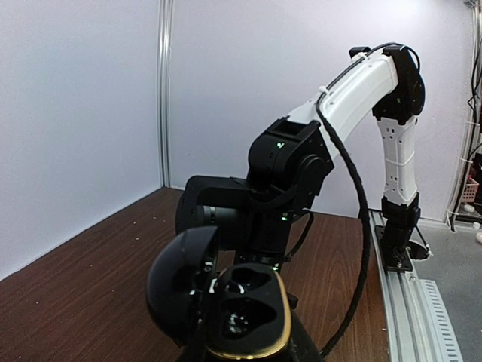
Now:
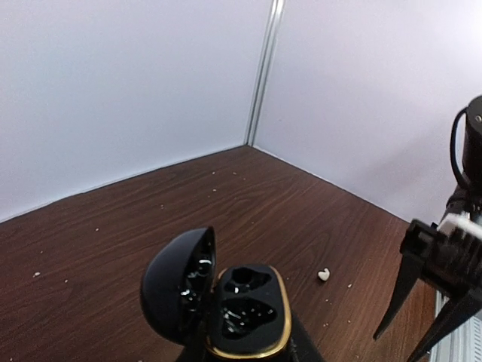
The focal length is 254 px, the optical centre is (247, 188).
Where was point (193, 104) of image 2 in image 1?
[101, 161]
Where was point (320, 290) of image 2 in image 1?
hidden
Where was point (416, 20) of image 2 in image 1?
[294, 24]
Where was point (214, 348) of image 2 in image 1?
on the gripper
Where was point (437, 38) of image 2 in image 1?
[318, 35]
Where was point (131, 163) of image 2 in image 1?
[56, 232]
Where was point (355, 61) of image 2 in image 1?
[244, 79]
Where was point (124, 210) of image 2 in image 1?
[58, 279]
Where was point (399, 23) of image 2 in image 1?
[279, 32]
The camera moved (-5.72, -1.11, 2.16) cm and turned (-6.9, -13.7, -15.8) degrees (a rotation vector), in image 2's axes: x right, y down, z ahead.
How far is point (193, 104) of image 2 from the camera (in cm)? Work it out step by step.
Same point in image 1: (101, 161)
Lens distortion: too large to triangulate
Depth ≈ 66.5 cm
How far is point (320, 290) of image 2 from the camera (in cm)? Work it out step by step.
Same point in image 1: hidden, so can't triangulate
Depth ≈ 37.4 cm
